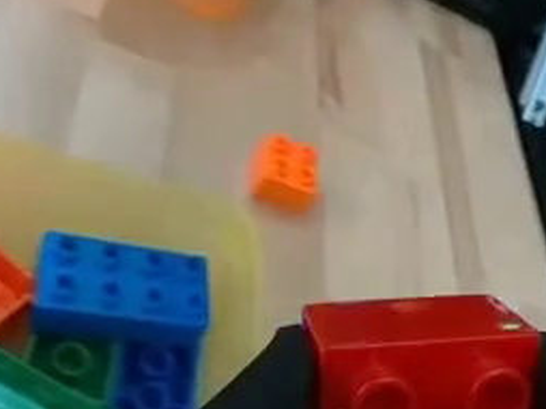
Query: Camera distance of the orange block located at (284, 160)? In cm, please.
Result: Approximately 37.7 cm.
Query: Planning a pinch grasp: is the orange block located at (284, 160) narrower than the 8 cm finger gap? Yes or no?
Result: Yes.
